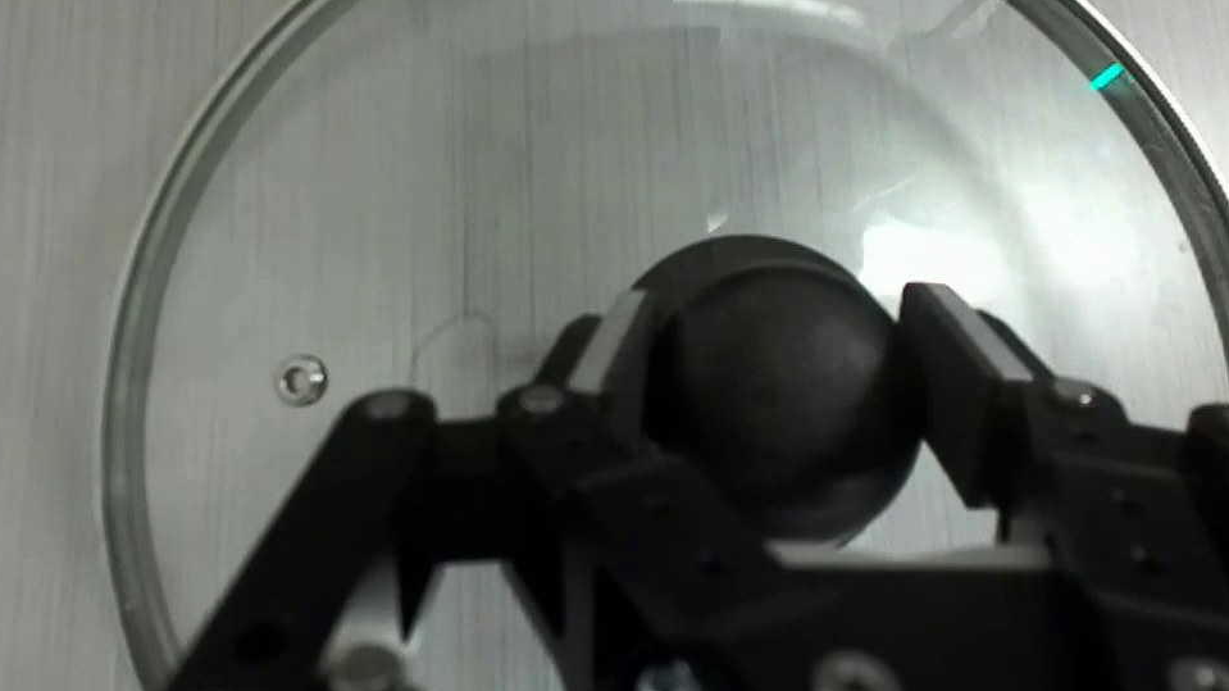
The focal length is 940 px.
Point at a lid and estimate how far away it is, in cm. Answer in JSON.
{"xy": [674, 45], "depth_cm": 24.6}
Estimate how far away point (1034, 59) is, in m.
0.247
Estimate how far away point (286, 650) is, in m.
0.079
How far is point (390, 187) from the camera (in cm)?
23.4
